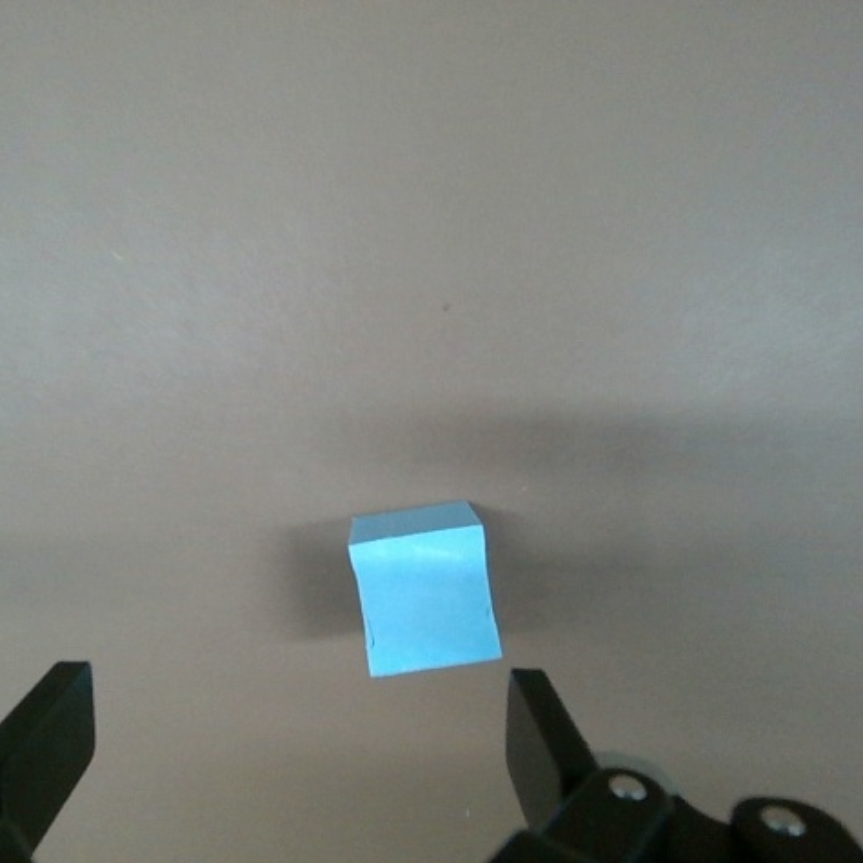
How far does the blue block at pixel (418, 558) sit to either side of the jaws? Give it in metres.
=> right: 0.042
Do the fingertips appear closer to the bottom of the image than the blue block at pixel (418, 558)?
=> yes
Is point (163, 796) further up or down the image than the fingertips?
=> down
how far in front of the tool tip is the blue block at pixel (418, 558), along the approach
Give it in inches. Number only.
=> 5.8
